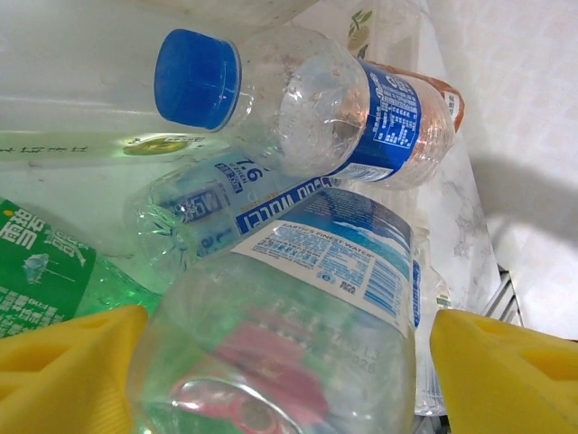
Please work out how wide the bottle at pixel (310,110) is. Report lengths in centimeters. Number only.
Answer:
5.3
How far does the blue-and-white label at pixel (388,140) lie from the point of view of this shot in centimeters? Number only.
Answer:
15.6
